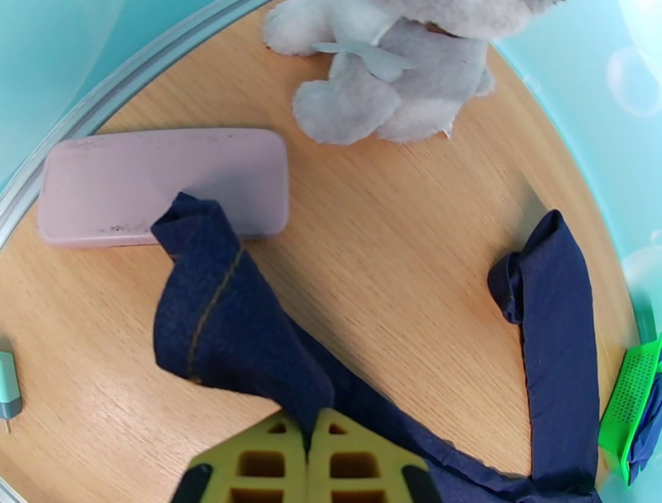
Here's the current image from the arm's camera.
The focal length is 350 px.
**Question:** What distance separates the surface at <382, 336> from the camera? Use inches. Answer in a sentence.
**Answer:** The depth of the surface at <382, 336> is 9.8 in.

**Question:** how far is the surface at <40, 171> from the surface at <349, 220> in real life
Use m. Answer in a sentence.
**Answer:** The real-world distance between the surface at <349, 220> and the surface at <40, 171> is approximately 0.261 m.

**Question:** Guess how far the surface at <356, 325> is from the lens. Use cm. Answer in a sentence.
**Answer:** The distance from the camera to the surface at <356, 325> is 24.2 cm.

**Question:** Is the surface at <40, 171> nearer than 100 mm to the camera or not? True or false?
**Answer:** false

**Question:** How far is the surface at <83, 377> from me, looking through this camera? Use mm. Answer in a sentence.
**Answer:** The distance from the camera to the surface at <83, 377> is 181 mm.

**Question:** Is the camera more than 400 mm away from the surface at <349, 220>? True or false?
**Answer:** false

